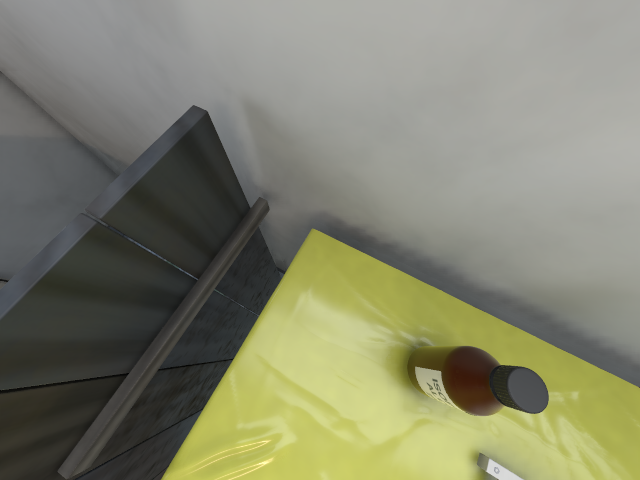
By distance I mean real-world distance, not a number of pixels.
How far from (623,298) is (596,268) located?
0.201 ft

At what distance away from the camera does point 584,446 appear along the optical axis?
1.025 ft

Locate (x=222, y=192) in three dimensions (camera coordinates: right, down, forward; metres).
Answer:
(-0.139, -0.068, 0.361)

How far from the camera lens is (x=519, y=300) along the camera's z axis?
1.246 feet

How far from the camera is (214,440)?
0.30 metres

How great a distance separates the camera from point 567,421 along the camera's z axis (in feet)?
1.06

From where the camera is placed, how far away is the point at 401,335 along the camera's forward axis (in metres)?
0.36

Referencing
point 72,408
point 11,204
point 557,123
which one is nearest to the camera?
point 557,123

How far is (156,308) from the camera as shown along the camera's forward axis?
343 millimetres

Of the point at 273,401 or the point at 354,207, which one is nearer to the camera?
the point at 273,401

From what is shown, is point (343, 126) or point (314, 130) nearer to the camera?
point (343, 126)

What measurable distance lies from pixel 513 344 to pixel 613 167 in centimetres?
27.5

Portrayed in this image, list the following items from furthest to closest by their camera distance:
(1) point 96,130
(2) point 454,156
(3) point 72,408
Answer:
(1) point 96,130, (3) point 72,408, (2) point 454,156

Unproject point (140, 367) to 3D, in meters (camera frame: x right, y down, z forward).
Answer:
(-0.252, 0.179, 0.354)

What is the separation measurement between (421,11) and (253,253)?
1.625 feet

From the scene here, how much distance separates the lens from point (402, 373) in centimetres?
33.9

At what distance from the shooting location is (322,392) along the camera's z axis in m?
0.33

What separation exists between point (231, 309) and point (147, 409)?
0.23m

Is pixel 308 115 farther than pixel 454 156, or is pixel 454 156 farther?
pixel 308 115

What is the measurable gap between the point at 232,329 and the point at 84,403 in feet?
1.25

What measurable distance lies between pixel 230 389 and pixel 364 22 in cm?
40.4

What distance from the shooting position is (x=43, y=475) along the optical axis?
29.2cm

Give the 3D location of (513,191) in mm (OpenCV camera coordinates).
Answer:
(178, -45, 232)
